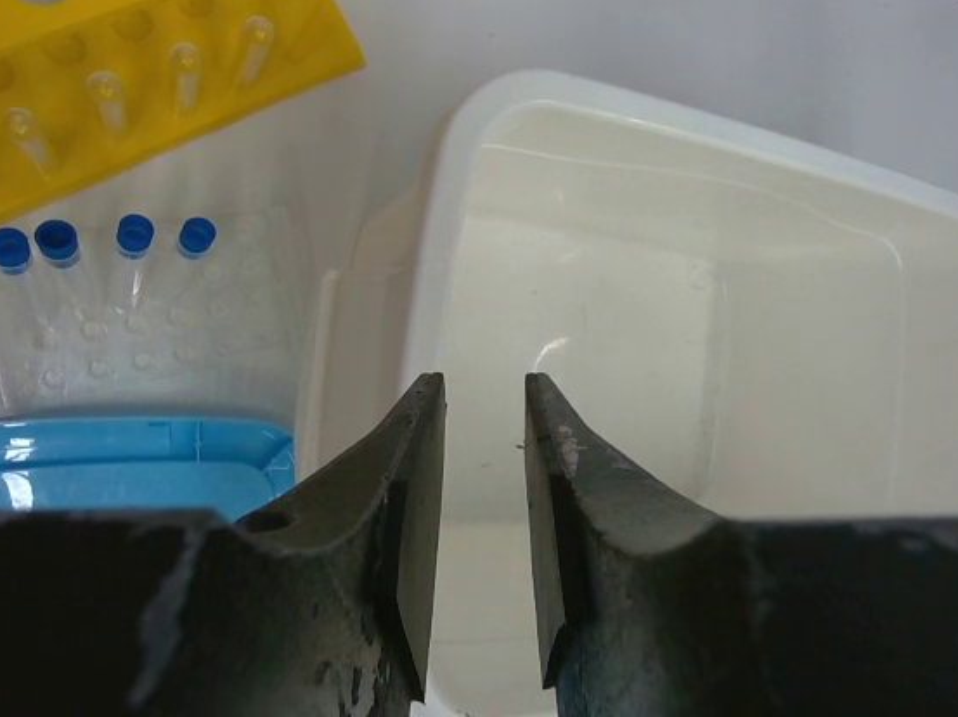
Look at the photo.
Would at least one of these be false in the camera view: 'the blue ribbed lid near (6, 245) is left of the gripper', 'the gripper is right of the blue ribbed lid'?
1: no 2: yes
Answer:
1
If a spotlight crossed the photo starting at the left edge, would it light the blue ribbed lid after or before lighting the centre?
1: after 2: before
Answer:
2
